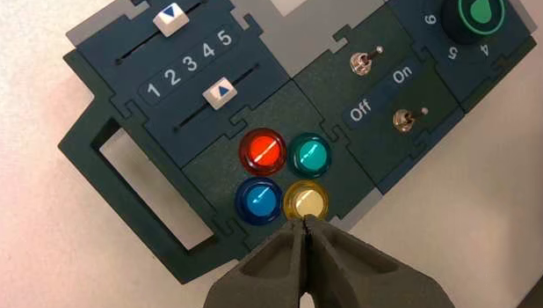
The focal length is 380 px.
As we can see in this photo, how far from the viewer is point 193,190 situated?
246mm

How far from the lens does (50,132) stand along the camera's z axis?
30.9cm

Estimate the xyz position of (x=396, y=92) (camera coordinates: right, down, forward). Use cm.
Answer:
(9.4, -4.6, 28.7)

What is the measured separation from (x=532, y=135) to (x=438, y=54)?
21.1 centimetres

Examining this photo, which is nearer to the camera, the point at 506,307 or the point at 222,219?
the point at 222,219

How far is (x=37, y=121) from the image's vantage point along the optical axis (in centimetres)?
30.7

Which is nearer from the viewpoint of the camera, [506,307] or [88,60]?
[88,60]

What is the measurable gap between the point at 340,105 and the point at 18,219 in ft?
0.866

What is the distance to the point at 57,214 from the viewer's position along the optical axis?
0.305 m

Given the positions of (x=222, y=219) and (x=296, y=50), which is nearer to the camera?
(x=222, y=219)

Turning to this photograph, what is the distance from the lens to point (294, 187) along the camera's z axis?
0.260 m

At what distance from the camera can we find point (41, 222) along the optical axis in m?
0.302

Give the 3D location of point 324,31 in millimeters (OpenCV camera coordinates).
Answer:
(39, -89, 278)

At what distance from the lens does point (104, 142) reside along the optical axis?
0.250 meters

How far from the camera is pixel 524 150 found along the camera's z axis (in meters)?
0.416

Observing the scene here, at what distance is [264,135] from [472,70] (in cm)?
18.3

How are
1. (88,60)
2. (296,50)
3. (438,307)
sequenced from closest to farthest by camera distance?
(438,307) → (88,60) → (296,50)

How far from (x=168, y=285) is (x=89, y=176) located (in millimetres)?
133

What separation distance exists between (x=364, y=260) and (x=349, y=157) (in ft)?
0.603

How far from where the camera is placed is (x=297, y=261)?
96 millimetres

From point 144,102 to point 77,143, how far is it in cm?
4.7

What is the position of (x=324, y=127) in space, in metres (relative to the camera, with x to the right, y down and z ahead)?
(0.038, -0.019, 0.271)

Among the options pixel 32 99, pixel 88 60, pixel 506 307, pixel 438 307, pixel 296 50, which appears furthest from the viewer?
pixel 506 307
